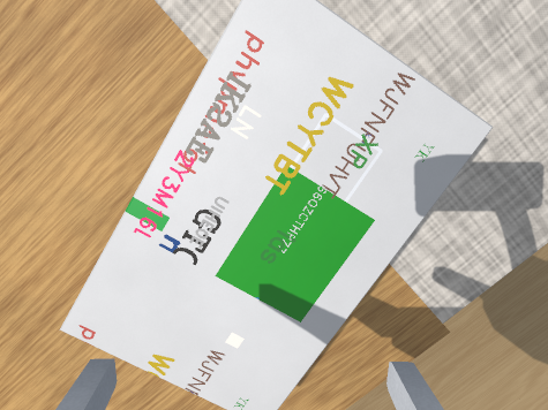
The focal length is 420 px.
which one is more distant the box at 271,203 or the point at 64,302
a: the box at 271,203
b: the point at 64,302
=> b
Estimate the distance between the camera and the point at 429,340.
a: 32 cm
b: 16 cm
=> a
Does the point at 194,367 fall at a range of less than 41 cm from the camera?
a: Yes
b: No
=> a
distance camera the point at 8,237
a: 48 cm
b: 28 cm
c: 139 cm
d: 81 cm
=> b
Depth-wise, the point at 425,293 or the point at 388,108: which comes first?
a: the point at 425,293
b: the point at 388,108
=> b
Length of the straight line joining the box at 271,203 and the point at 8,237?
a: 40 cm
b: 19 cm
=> b
